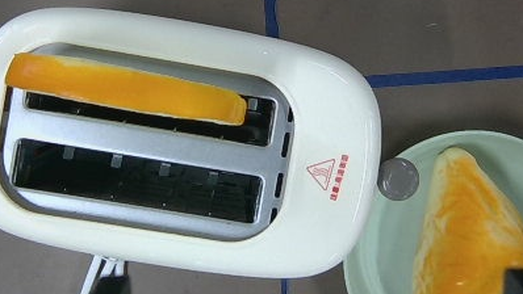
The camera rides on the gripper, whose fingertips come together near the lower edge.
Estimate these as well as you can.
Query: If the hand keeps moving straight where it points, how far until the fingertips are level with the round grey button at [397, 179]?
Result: Approx. 0.185m.
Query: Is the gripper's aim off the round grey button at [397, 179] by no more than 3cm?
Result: No.
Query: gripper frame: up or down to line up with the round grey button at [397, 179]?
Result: Down.
